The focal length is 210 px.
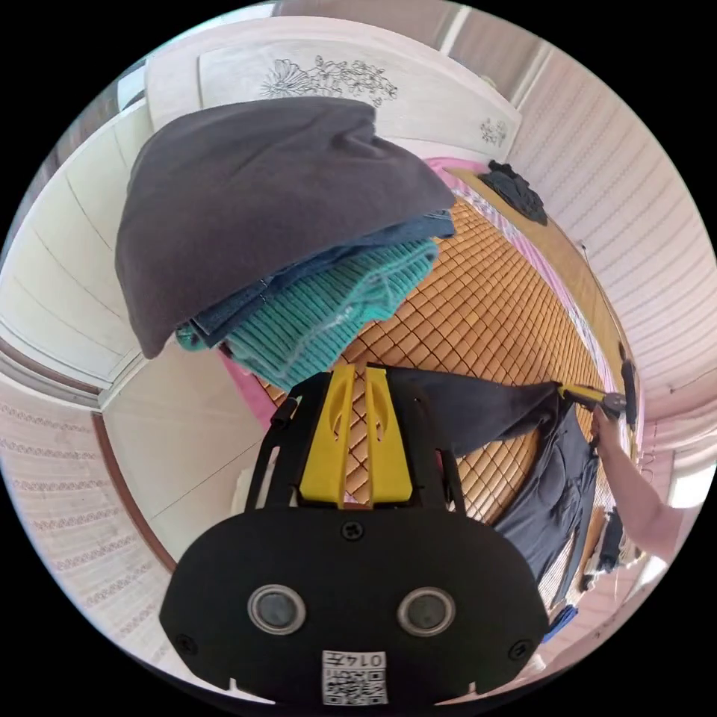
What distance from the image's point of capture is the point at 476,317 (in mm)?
452

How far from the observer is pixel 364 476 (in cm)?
30.9

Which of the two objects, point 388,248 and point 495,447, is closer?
point 388,248

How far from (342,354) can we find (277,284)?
0.660ft

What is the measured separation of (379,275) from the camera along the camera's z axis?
0.21 metres

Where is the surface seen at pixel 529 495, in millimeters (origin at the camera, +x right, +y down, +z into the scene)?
(391, 302, 334)

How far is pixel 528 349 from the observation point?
0.46 metres

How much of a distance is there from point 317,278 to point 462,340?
344 millimetres

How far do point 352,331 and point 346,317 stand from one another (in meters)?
0.03

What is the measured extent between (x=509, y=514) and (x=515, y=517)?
0.04 m

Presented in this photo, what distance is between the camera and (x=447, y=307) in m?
0.44

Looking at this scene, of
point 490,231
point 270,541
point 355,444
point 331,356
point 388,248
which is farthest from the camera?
point 490,231

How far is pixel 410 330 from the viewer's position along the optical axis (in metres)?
0.40

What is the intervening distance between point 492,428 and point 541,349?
0.33m

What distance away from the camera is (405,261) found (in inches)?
8.74

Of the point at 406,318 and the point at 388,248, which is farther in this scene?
the point at 406,318

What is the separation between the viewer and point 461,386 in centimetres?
37.8

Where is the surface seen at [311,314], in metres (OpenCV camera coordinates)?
(-0.047, -0.049, 0.195)

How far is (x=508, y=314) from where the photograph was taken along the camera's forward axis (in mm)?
483

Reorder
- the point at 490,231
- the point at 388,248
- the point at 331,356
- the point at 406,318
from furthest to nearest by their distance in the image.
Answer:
the point at 490,231 > the point at 406,318 > the point at 331,356 > the point at 388,248

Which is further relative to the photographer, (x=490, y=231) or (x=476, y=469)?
(x=490, y=231)

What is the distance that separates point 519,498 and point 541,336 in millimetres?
463

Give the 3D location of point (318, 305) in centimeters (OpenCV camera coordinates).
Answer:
(-4.2, -5.9, 20.1)
